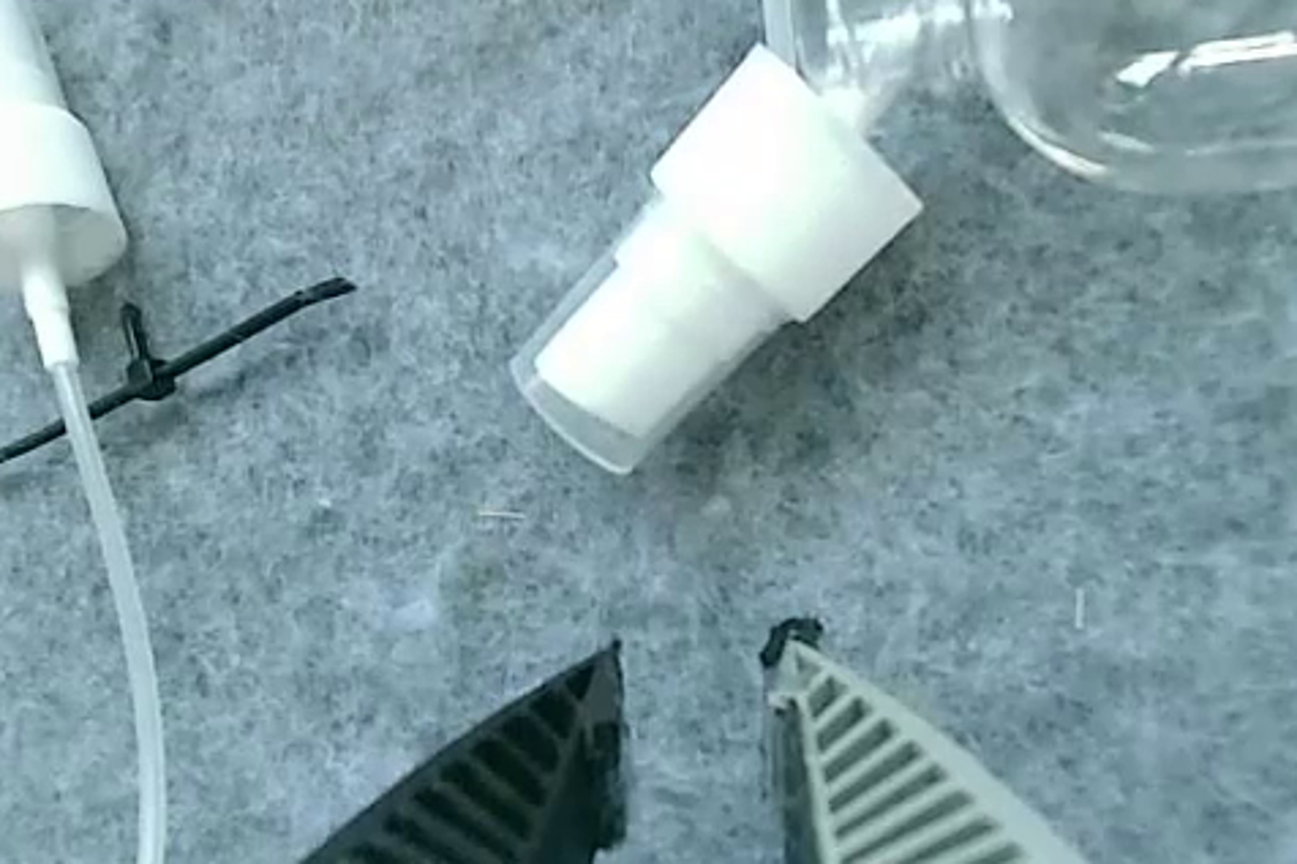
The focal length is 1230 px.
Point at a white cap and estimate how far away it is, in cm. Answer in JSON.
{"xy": [769, 211], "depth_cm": 11.5}
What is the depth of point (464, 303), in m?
0.150
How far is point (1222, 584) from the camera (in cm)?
11.9
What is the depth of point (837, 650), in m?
0.134
